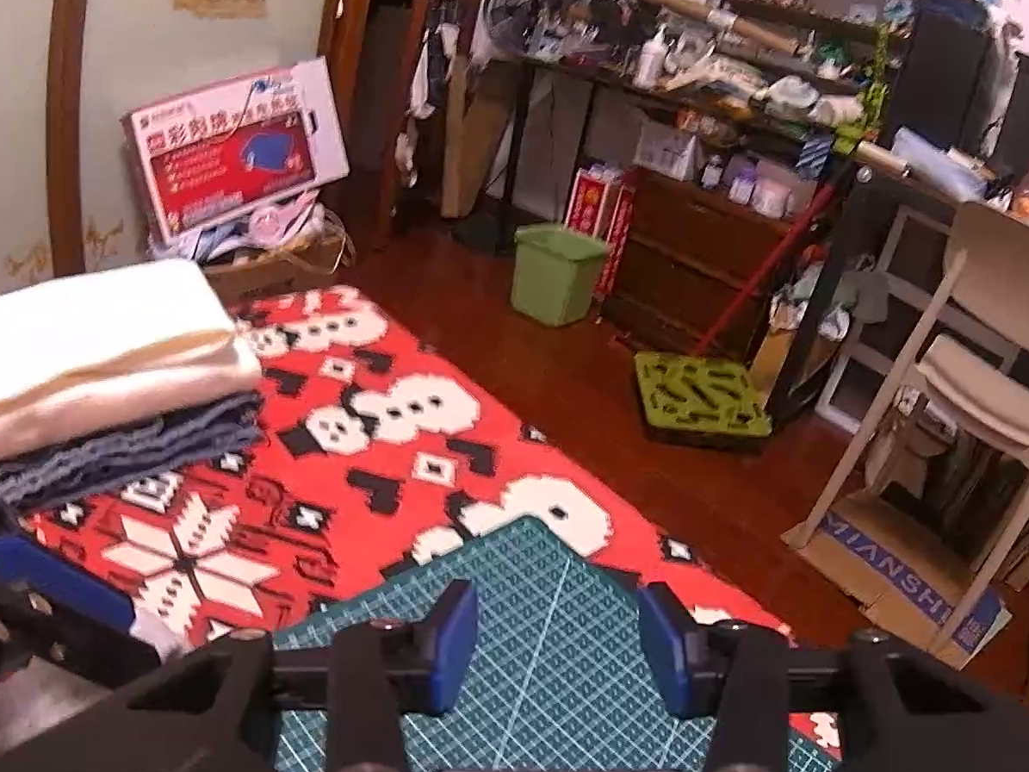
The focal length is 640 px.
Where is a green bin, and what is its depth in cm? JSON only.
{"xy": [560, 263], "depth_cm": 166.4}
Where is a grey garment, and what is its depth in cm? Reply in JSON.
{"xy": [106, 461], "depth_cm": 29.7}
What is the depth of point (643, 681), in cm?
29.4
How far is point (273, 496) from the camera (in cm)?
33.8
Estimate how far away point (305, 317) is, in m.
0.508
